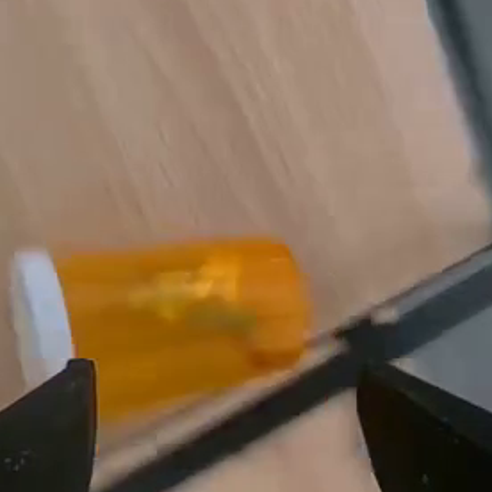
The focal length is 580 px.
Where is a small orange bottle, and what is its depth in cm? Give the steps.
Location: (188, 314)
Endpoints: (158, 248), (166, 405)
Size in the image = √((166 - 158)² + (405 - 248)²) = 157 px
True size ≈ 4.0 cm
Depth = focal length × true size / size in the image = 580 × 4.0 / 157 = 14.8 cm
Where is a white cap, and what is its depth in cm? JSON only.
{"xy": [36, 289], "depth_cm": 13.7}
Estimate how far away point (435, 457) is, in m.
0.080
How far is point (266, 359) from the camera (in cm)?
15.1
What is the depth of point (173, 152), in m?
0.171
